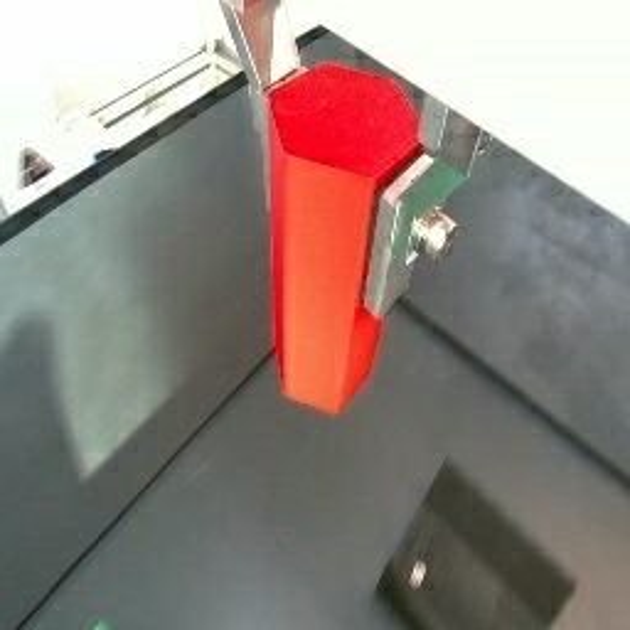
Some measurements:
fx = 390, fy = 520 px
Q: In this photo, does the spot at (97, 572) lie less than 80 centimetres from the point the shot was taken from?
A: yep
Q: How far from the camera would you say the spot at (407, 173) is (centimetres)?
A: ~10.1 centimetres
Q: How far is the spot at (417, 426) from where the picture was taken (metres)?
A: ~0.413 metres
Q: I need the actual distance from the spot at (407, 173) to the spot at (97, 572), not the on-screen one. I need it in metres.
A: ~0.389 metres
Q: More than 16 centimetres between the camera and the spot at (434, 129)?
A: nope
